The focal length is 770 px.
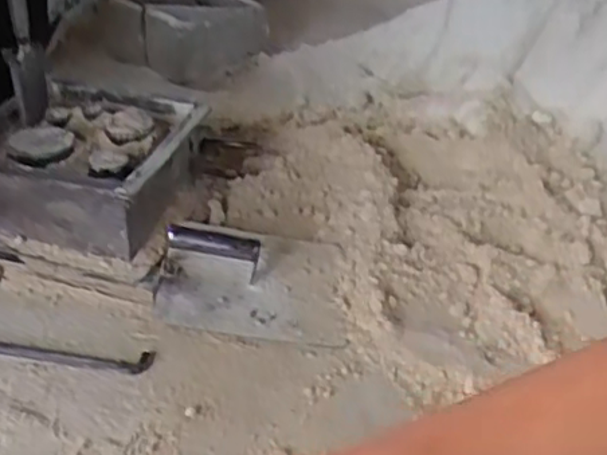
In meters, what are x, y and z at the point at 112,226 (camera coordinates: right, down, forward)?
(-0.200, -0.001, 0.799)

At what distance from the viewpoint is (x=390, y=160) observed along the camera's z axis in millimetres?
1016

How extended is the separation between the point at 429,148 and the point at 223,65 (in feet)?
1.156

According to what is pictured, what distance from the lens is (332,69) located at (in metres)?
1.189

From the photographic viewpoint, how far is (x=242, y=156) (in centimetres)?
100.6

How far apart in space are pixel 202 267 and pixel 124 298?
3.50 inches

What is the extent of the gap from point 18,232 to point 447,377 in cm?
48.2

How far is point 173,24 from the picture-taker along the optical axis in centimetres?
115.5

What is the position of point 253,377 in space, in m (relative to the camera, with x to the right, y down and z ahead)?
(-0.049, 0.147, 0.751)

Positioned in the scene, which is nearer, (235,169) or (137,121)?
(137,121)

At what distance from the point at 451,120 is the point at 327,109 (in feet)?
0.597

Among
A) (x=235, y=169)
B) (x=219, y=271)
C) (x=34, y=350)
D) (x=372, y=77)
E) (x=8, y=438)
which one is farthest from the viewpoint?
(x=372, y=77)

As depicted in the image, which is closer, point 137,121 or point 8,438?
point 8,438

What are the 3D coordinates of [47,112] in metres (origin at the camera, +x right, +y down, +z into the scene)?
(-0.298, -0.135, 0.892)

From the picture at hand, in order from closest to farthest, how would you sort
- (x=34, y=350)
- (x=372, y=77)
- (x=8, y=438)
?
(x=8, y=438) < (x=34, y=350) < (x=372, y=77)

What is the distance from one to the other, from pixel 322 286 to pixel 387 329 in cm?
9.2

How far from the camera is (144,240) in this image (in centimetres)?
83.9

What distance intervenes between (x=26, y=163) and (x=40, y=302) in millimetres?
150

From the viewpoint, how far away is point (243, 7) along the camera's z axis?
119.7cm

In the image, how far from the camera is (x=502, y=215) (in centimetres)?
95.9

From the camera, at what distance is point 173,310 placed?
2.605 feet

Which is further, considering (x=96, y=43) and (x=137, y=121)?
(x=96, y=43)

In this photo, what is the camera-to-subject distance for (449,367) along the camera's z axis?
77.9 cm
